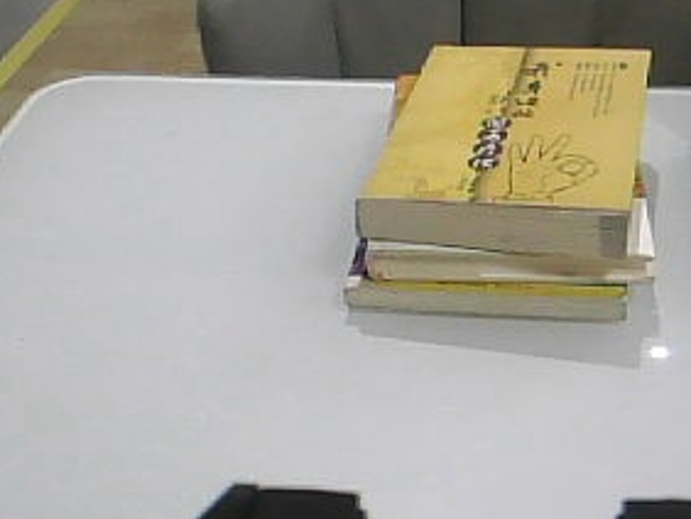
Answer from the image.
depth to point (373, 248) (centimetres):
65
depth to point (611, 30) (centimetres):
111
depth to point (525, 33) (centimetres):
115
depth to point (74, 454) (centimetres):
57
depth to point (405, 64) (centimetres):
116
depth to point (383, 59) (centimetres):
115
